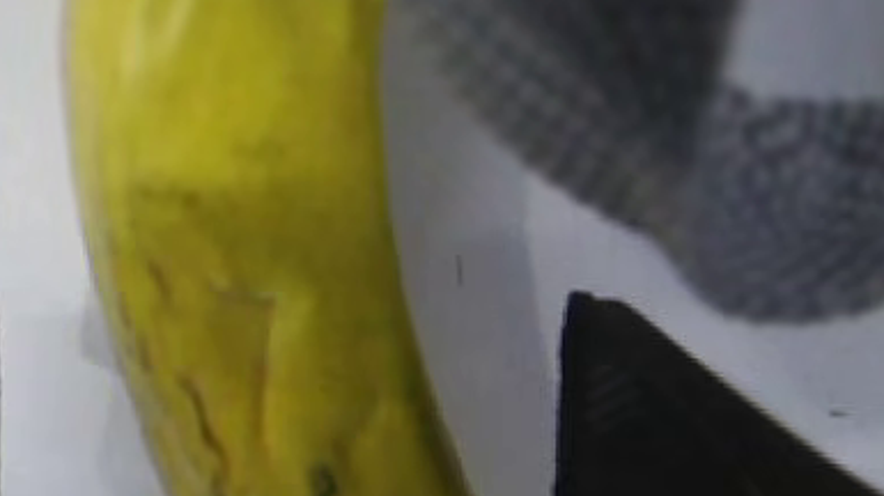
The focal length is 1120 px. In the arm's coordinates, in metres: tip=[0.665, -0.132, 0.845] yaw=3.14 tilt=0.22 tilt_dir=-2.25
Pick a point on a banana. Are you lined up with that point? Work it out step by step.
Banana: at (235, 249)
Where the gripper would land: (276, 376)
Offset right in the image ≈ -0.005 m
Offset up in the image ≈ 0.016 m
Image right, in the arm's axes = (cos(yaw), sin(yaw)) = (cos(3.14), sin(3.14)) = (-1.000, 0.002)
Image up, in the arm's axes = (-sin(yaw), cos(yaw)) = (-0.002, -1.000)
Move = offset right × image right + offset up × image up = -0.005 × (-1.000, 0.002) + 0.016 × (-0.002, -1.000) = (0.005, -0.016) m
Target = tip + move = (0.665, -0.132) + (0.005, -0.016) = (0.670, -0.148) m
Length of the move = √(0.005² + (-0.016)²) = 0.017 m
Lined up (within 0.02 m)? 0.017 < 0.02, so yes
